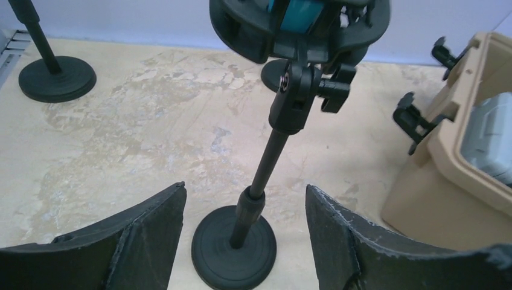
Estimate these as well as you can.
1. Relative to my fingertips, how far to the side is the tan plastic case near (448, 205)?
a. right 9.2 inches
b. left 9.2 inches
a. right 9.2 inches
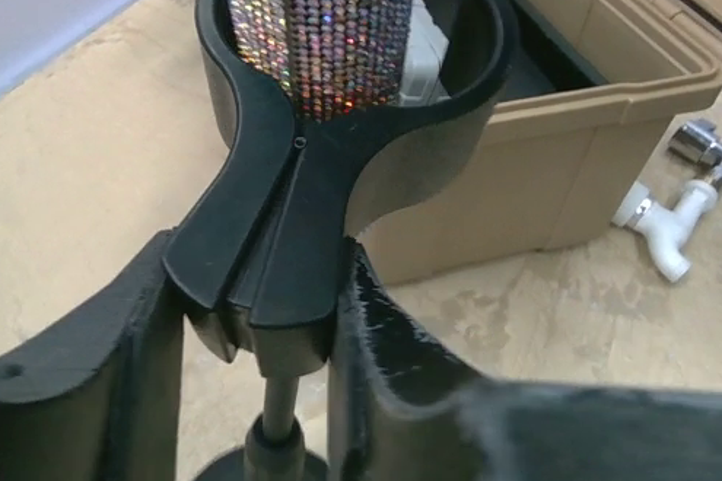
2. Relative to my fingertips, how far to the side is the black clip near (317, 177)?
Right 0.5 inches.
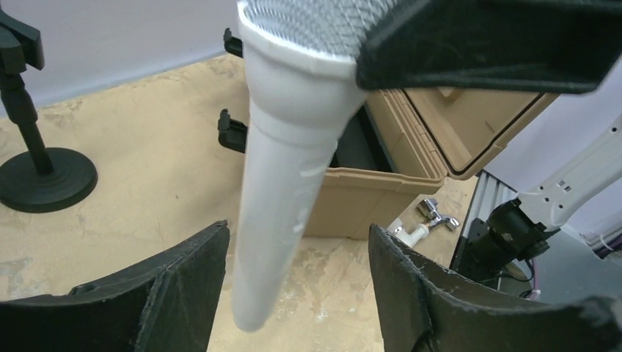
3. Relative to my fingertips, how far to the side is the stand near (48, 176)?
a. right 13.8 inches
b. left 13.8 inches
b. left 13.8 inches
